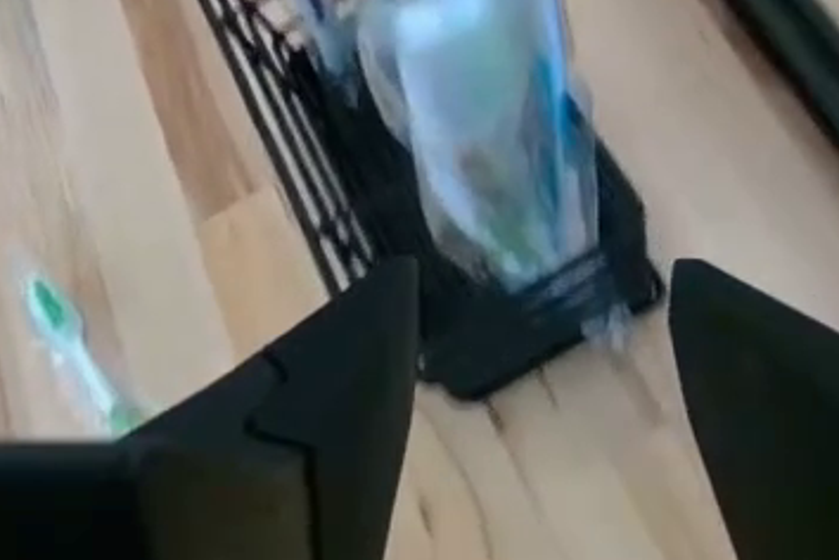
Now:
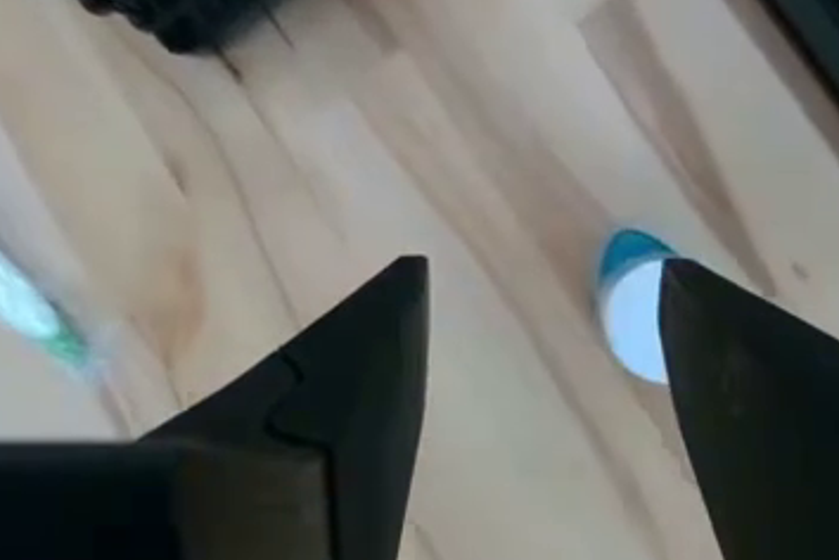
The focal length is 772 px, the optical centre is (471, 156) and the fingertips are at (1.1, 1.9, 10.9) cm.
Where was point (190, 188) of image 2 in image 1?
[436, 532]
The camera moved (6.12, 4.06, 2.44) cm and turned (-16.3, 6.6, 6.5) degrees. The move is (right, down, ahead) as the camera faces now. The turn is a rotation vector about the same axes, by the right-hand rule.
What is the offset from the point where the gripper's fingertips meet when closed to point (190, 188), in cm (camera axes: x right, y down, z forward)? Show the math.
In image 1: (436, 532)
Lens distortion: small
Corrected for the turn = (436, 532) rotated by (16.3, -6.6, -6.5) degrees = (381, 296)
Disparity in x = 381 - 190 = 191 px
Pixels from centre = 381 - 471 = -90 px
Depth = (focal length * move right - pixels from centre * move ahead) / disparity = (772 * 6.12 - (-90) * 2.44) / 191 = (4724.64 - (-219.6)) / 191 = 4944.24 / 191 = 25.9 cm
Right of the camera = (x - centre x) * depth / focal length = (190 - 471) * 25.9 / 772 = -9.4 cm
Down from the camera = (y - centre y) * depth / focal length = (188 - 156) * 25.9 / 772 = 1.1 cm
From the fingertips = (right, down, depth) - fingertips = (-9.4, 1.1, 25.9) - (1.1, 1.9, 10.9) = (-10.5, -0.8, 15.0) cm
Is that point where the fingertips would close? no
